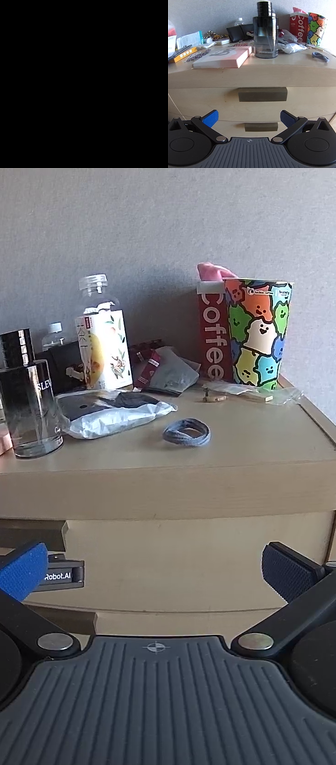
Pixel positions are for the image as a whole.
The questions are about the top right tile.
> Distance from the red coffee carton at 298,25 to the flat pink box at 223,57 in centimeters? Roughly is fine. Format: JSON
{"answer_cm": 38}
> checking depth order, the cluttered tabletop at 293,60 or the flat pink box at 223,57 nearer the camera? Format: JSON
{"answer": "flat pink box"}
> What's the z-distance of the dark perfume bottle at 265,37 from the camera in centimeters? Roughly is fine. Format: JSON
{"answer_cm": 16}
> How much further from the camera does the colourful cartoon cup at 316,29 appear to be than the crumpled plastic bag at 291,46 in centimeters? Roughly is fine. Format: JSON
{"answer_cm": 9}
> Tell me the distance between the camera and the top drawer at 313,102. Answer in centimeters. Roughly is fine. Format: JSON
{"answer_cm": 20}
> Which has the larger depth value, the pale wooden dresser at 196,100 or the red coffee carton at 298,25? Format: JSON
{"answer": "red coffee carton"}
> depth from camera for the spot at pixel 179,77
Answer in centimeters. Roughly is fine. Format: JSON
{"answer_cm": 18}
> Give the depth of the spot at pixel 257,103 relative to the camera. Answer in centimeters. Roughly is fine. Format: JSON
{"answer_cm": 21}
